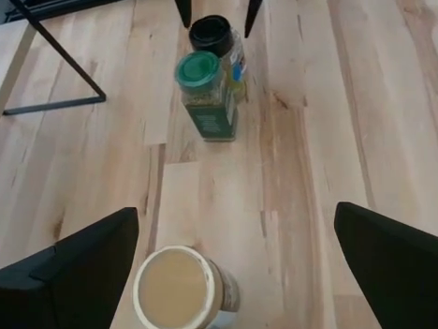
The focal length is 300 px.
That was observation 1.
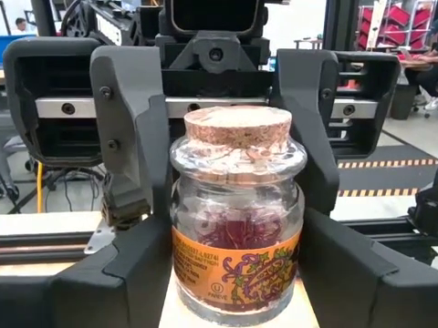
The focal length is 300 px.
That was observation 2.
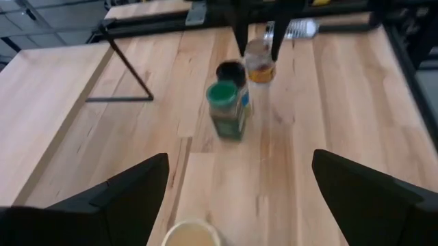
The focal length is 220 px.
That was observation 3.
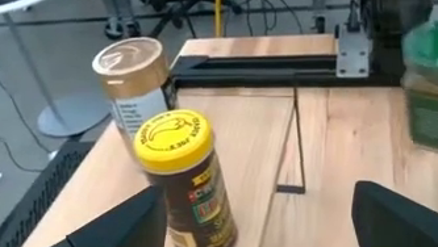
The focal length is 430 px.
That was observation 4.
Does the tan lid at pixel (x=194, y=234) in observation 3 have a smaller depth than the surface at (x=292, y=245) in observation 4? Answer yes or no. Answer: Yes.
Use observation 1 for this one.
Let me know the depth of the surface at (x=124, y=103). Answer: 440 millimeters.
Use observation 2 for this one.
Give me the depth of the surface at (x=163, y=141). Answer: 92 millimeters.
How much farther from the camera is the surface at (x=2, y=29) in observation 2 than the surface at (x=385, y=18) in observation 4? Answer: 3017 millimeters.
